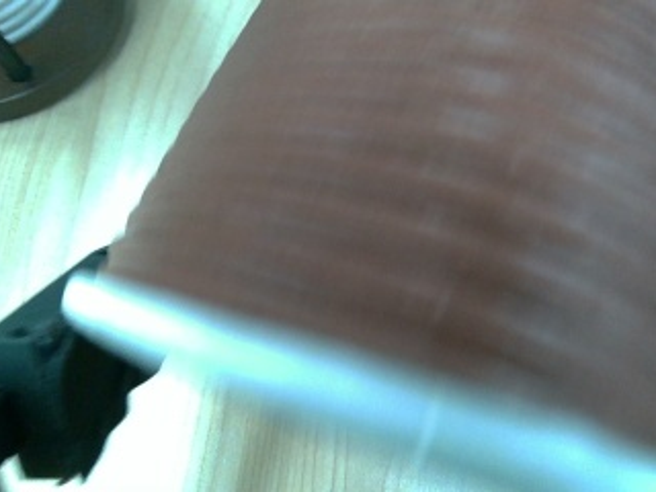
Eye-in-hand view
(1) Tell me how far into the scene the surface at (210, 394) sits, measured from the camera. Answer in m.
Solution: about 0.151m
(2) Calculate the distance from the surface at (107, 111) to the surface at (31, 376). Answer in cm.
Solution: about 13.5cm
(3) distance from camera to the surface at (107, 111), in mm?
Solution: about 171mm
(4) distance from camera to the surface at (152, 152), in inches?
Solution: about 6.7in
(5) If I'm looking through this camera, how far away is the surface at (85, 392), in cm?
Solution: about 6.9cm
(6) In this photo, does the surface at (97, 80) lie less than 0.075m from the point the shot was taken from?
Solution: no
